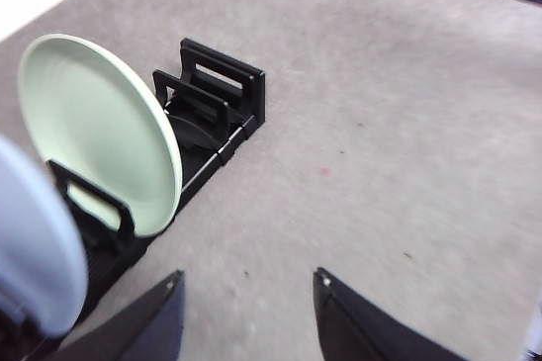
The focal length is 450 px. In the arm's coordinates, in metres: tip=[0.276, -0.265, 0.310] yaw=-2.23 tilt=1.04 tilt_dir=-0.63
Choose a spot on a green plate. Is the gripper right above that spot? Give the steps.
Green plate: pixel (98, 129)
Where the gripper would land: below the image
Offset right in the image: about -0.158 m
Offset up in the image: about 0.266 m
Image right, in the arm's axes = (cos(yaw), sin(yaw)) = (cos(-2.23), sin(-2.23)) = (-0.612, -0.790)
Image up, in the arm's axes = (-sin(yaw), cos(yaw)) = (0.790, -0.612)
Move = offset right * image right + offset up * image up = -0.158 * (-0.612, -0.790) + 0.266 * (0.790, -0.612) = (0.307, -0.038) m
Target = tip + move = (0.276, -0.265) + (0.307, -0.038) = (0.583, -0.303) m
Length of the move = sqrt(0.307^2 + (-0.038)^2) = 0.309 m
Lined up (within 0.02 m)? 0.309 >= 0.02, so no
